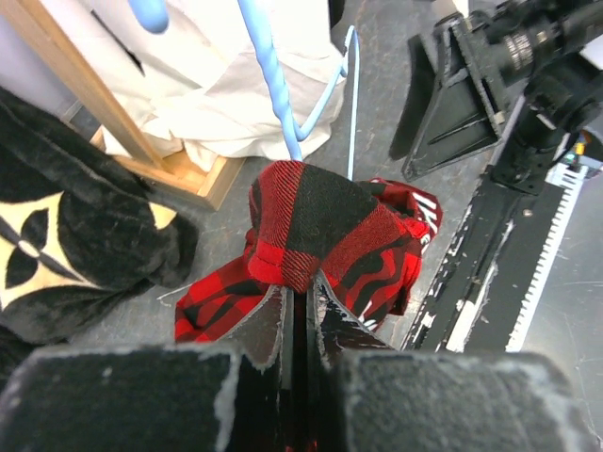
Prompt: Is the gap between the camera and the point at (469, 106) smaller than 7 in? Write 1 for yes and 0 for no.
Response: 0

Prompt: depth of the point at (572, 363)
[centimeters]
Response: About 44.2 cm

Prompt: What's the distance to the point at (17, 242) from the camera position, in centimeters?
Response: About 42.7 cm

